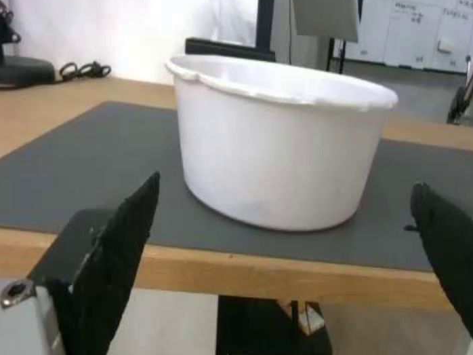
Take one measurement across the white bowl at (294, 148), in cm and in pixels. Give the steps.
Real size ≈ 18.5 cm
Edge pixels: (178, 129), (371, 162)
Size in pixels = √((371 − 178)² + (162 − 129)²) = 196 px
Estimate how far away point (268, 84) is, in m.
0.448
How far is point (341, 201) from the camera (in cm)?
31.7
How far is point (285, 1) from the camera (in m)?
2.775
